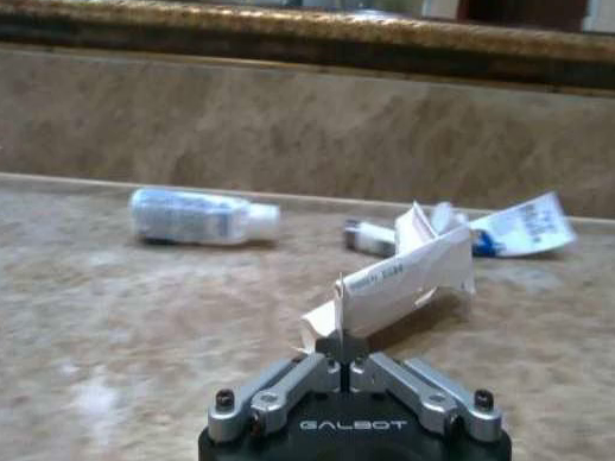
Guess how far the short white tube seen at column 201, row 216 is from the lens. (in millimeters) That's 361 mm.
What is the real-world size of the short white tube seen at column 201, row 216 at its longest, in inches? That's around 5.4 in.
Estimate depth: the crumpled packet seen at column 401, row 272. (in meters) Approximately 0.263 m.
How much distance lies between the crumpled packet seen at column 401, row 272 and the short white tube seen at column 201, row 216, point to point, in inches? Somewhere around 7.7 in.
